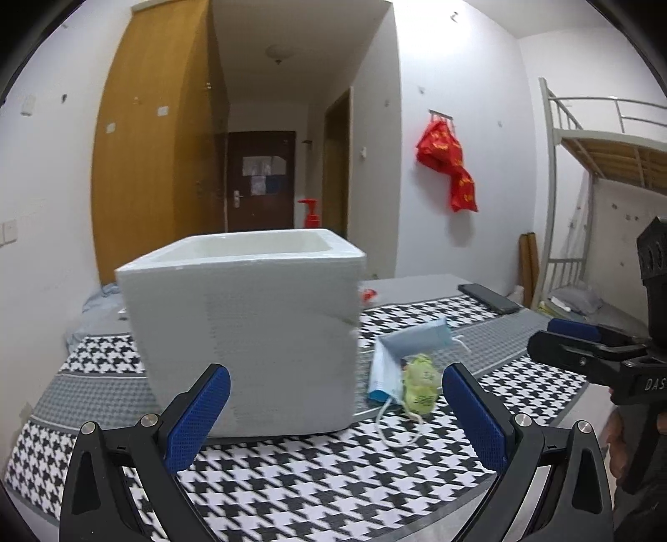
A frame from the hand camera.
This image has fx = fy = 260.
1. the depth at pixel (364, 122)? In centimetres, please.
165.7 centimetres.
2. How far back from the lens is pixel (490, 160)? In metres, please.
1.489 metres.
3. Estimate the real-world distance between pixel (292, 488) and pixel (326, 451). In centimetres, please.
4.8 centimetres.
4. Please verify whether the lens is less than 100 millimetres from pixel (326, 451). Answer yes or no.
No.
